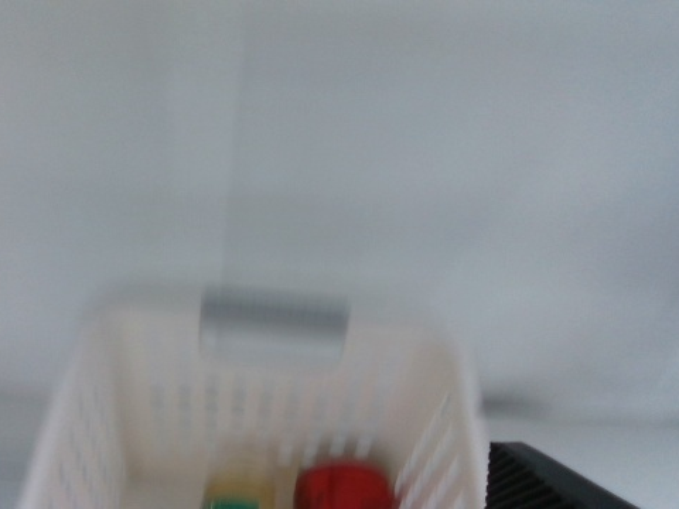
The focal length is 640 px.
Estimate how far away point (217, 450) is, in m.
0.404
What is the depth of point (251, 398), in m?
0.367
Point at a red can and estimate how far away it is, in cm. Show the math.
Pixel: (348, 487)
Edge pixels: (296, 483), (389, 483)
Span in pixels = 389 - 296 = 93 px
Real span ~ 5.7 cm
Distance from the camera = focal length * real span / span in pixels = 640 * 5.7 / 93 = 39.2 cm
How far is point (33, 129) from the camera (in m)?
0.268
